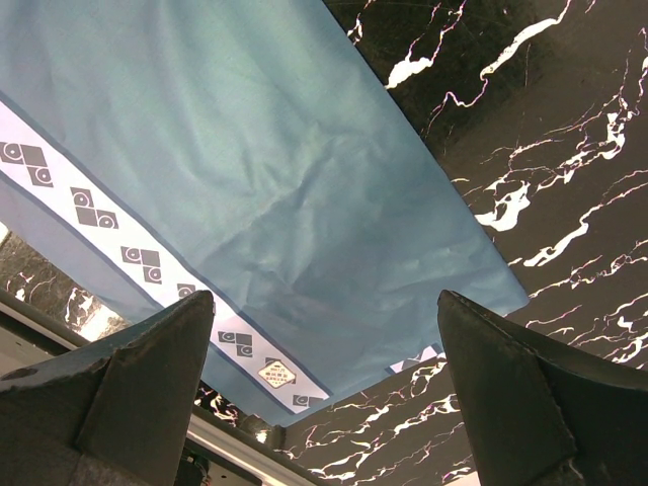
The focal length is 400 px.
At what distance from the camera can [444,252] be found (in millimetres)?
308

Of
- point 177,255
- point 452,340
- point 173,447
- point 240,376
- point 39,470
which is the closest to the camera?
point 39,470

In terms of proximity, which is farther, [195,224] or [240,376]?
[240,376]

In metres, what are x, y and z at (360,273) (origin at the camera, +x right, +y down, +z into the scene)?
(0.027, 0.021, 0.320)

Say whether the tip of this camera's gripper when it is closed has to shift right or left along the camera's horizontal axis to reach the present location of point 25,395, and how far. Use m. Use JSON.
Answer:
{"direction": "left", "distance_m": 0.043}

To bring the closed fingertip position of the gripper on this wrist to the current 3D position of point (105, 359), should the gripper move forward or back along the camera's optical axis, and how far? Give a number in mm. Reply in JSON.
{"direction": "back", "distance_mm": 65}

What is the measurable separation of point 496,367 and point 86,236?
0.316 metres

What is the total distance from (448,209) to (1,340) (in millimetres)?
419

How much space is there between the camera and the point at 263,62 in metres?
0.243

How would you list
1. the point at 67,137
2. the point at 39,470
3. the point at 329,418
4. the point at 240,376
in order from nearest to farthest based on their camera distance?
the point at 39,470 → the point at 67,137 → the point at 240,376 → the point at 329,418

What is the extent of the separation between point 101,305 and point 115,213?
98 millimetres

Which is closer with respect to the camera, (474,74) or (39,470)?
(39,470)

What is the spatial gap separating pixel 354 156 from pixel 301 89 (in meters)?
0.056

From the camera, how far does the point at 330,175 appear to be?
279 mm

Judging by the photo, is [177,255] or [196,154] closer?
[196,154]

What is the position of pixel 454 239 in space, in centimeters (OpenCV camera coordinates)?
(9.6, -0.6, 30.2)

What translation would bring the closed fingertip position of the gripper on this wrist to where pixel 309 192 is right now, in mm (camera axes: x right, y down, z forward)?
(-12, -59, 137)

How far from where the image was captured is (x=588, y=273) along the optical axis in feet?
1.030

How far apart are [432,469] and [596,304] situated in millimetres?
265

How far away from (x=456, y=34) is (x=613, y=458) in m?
0.237

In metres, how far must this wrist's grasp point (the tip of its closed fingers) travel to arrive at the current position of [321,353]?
0.231

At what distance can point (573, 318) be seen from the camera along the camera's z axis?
337 millimetres

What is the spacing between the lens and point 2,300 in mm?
349

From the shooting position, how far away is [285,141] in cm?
26.8

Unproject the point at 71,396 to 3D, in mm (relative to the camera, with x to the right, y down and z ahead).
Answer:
(-45, 26, 69)

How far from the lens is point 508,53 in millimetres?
237

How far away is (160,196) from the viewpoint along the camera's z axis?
0.955ft
